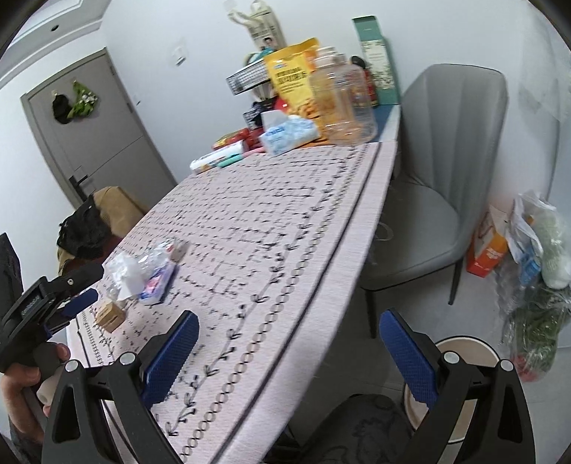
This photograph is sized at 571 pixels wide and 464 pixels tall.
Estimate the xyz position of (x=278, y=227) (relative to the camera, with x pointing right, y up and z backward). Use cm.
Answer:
(-1.1, 0.7, -32.6)

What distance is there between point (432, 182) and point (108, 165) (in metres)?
2.11

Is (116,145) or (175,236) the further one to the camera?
(116,145)

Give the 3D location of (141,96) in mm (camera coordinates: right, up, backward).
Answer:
(-1150, 1106, -1328)

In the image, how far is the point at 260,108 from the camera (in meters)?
0.91

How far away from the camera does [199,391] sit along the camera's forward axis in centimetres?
17.2

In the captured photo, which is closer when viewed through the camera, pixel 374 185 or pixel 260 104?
pixel 374 185

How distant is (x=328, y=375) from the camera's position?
0.78 meters

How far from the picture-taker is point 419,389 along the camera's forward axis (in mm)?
59

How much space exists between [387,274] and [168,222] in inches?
22.11

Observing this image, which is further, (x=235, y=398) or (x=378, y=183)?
(x=378, y=183)

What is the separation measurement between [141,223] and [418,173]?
0.97m

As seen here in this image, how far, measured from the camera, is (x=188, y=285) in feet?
0.98

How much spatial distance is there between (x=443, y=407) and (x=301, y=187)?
1.232ft

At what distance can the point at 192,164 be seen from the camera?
69.5cm

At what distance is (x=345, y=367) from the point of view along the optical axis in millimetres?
779

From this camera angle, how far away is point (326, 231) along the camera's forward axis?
28.4 centimetres

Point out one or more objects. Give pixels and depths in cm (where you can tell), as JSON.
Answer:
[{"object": "grey chair", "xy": [437, 167], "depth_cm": 65.3}, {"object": "round white bin", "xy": [474, 352]}, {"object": "clear jar", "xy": [344, 104]}]
